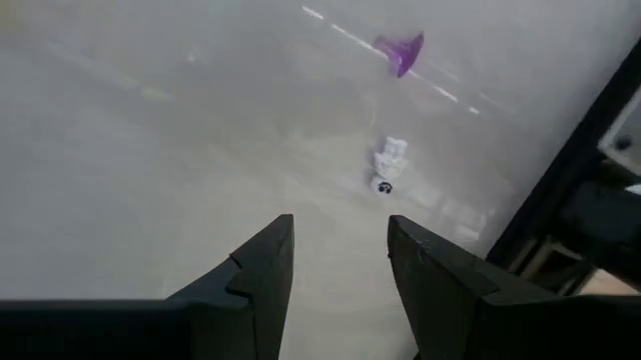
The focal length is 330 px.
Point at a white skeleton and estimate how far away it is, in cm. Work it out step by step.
Location: (391, 163)
Edges: (386, 192), (394, 138)
Size in the image = √((394 − 386)² + (192 − 138)²) = 55 px
Physical size ≈ 3.4 cm
Distance from the camera = focal length × physical size / size in the image = 330 × 3.4 / 55 = 20.4 cm
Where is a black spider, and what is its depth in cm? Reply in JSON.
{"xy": [384, 186], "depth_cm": 19.8}
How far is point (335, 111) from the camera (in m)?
0.18
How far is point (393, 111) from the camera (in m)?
0.18
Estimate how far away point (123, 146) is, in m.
0.17
